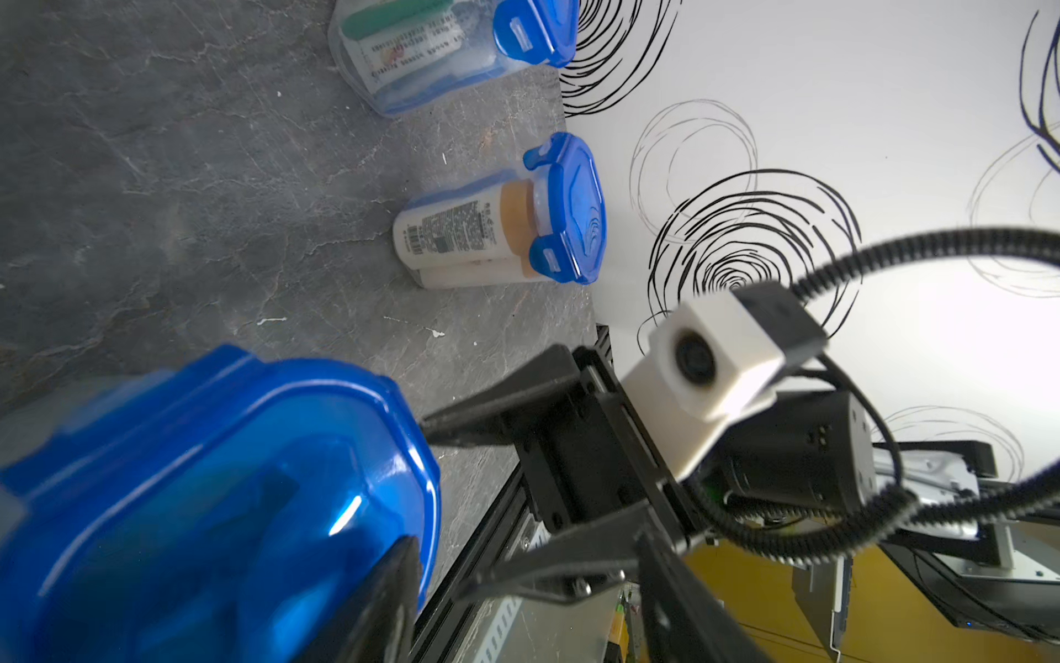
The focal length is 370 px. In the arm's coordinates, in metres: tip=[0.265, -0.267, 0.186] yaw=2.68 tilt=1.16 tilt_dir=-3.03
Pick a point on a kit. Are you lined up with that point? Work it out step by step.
Kit: at (453, 229)
Going straight down, the gripper lands at: (426, 519)
Offset right in the image ≈ 0.112 m
Offset up in the image ≈ 0.126 m
Image right, in the arm's axes = (cos(yaw), sin(yaw)) = (cos(2.68), sin(2.68)) = (-0.895, 0.445)
Image up, in the arm's axes = (-sin(yaw), cos(yaw)) = (-0.445, -0.895)
Move = offset right × image right + offset up × image up = 0.112 × (-0.895, 0.445) + 0.126 × (-0.445, -0.895) = (-0.156, -0.063) m
New position = tip + move = (0.265, -0.267) + (-0.156, -0.063) = (0.109, -0.330) m
Distance to move = √((-0.156)² + (-0.063)²) = 0.168 m
Lined up (within 0.02 m)? 0.168 ≥ 0.02, so no
